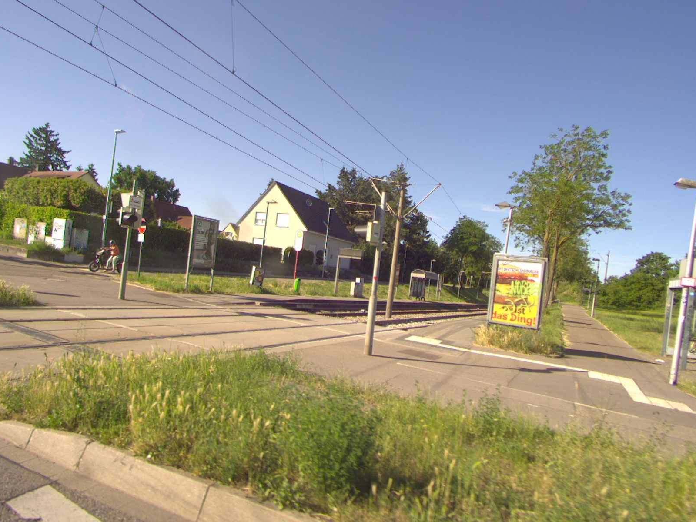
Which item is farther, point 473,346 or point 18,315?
point 473,346

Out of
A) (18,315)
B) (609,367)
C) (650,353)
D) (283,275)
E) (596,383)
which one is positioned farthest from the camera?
(283,275)

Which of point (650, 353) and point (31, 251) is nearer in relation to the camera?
point (650, 353)

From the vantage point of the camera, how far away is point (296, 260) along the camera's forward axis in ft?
141

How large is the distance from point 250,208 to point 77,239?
28.1 meters

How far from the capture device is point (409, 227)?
6739 cm

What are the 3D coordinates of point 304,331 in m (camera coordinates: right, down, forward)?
(-1.18, 1.83, 11.49)

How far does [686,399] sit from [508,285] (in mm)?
4760

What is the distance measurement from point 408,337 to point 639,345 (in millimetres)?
11000

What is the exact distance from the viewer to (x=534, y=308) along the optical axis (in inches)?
485

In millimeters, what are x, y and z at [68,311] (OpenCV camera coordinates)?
(-6354, 1109, 9400)

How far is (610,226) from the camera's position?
2691 centimetres

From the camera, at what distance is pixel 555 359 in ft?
38.4

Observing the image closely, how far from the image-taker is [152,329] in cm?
866

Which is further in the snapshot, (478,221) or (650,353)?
(478,221)

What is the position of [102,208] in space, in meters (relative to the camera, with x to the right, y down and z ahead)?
(-15.26, -3.14, 25.93)

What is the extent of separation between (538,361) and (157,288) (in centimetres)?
1322

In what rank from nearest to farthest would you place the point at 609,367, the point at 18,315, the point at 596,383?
the point at 18,315 → the point at 596,383 → the point at 609,367

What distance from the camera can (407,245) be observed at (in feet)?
218

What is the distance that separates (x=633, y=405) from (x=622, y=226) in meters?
21.4

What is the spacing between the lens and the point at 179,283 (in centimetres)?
1848

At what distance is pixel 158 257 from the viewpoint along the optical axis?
27.2 metres

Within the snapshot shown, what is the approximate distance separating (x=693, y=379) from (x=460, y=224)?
61.9m
